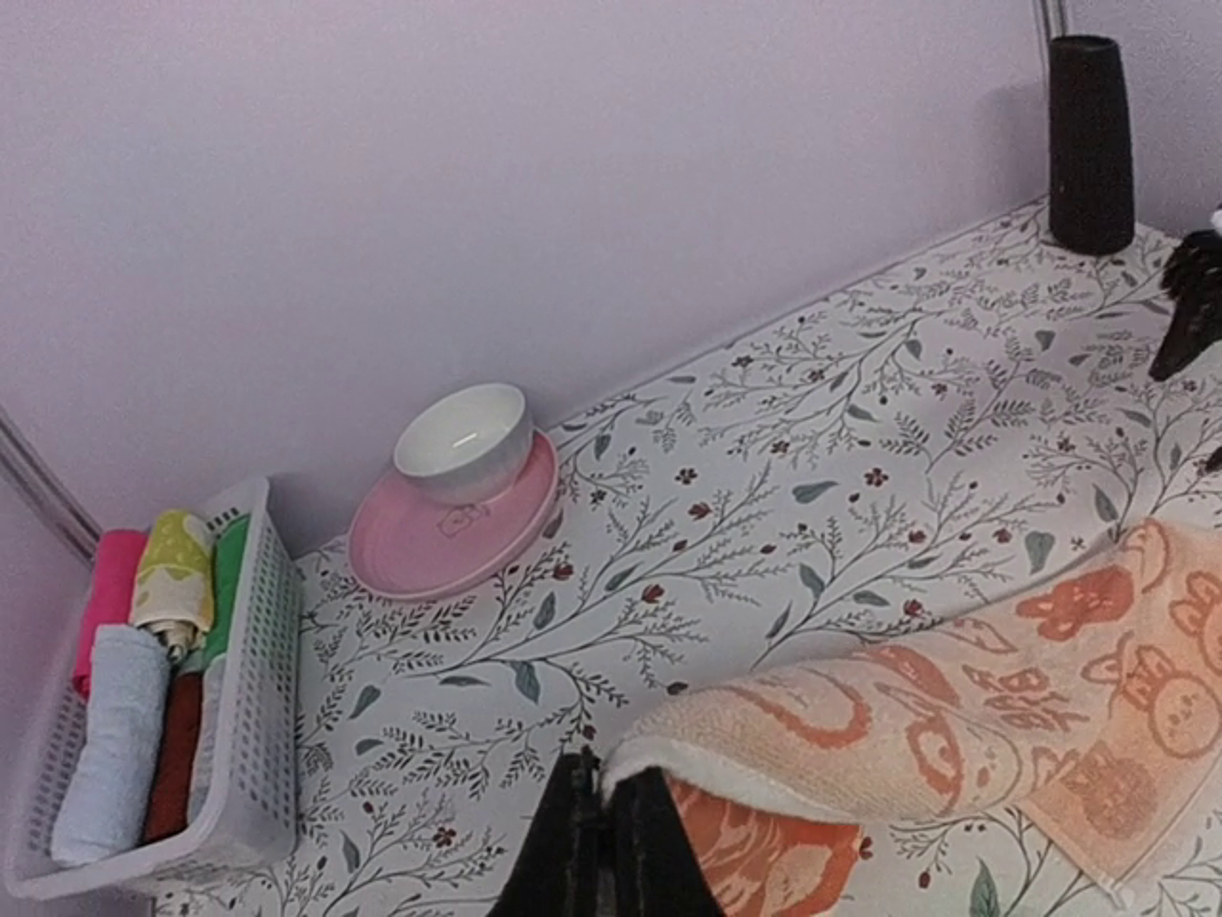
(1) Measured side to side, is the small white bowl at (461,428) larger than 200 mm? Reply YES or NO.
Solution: NO.
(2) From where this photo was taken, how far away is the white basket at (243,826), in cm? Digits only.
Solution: 28.7
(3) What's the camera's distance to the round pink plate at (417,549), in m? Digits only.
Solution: 0.524
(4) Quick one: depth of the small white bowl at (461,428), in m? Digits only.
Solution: 0.557
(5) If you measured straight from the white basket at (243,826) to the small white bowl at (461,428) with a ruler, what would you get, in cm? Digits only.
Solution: 36.4
